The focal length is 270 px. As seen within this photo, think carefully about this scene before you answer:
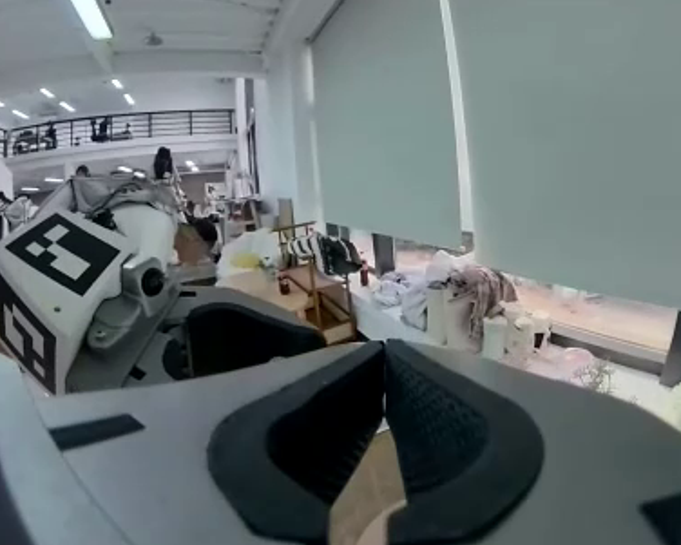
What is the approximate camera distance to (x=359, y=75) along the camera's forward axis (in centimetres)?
150.3

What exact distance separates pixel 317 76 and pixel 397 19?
1.238m

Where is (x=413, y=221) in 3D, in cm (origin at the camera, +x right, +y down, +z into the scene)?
(39.2, -26.6, 141.6)

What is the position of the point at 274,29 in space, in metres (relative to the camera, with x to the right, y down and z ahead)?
(-0.815, -2.469, 2.174)

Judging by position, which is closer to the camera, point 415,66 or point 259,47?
point 415,66

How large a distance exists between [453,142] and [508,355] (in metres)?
0.892

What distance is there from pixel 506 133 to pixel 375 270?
1.345 metres

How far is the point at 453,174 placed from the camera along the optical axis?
107.0 centimetres

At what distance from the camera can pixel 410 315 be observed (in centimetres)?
125.2

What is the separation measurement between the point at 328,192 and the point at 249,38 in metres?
2.164

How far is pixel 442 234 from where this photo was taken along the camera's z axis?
1242mm

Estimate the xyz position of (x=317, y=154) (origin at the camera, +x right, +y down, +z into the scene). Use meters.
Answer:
(-0.238, -1.090, 2.423)

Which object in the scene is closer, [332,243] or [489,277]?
[489,277]

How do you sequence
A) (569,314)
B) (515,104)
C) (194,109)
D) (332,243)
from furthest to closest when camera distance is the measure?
(194,109)
(332,243)
(569,314)
(515,104)

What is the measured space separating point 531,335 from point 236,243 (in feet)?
10.269

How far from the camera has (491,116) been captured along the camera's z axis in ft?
2.642

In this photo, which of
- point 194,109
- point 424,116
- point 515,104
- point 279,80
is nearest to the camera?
point 515,104

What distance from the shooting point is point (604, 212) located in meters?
0.566

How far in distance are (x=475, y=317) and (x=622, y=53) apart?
98.1cm

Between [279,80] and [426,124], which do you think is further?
[279,80]

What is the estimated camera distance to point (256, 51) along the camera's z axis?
8.942ft

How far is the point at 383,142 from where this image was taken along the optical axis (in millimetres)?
1475

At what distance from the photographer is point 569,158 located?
607 mm
